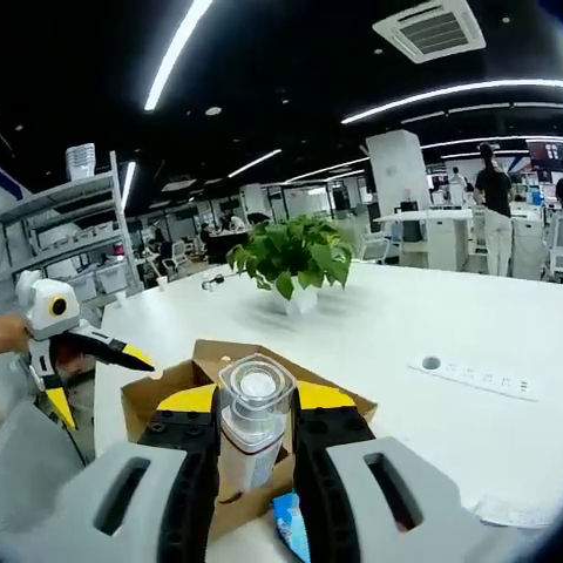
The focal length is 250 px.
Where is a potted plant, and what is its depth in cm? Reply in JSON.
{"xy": [297, 255], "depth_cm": 66.4}
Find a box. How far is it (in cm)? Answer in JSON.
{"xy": [143, 395], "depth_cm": 38.2}
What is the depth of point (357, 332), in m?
0.561
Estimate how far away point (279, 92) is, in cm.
261.8
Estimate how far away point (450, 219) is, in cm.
214.0
